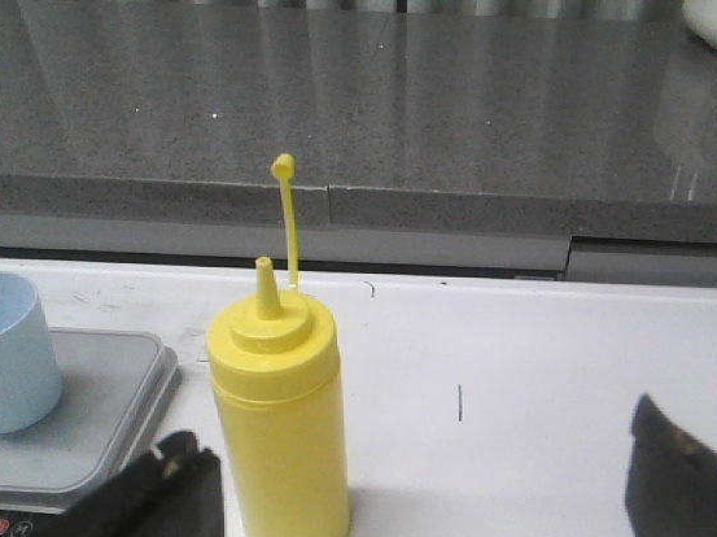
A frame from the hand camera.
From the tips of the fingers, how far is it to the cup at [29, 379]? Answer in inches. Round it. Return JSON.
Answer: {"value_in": 14}
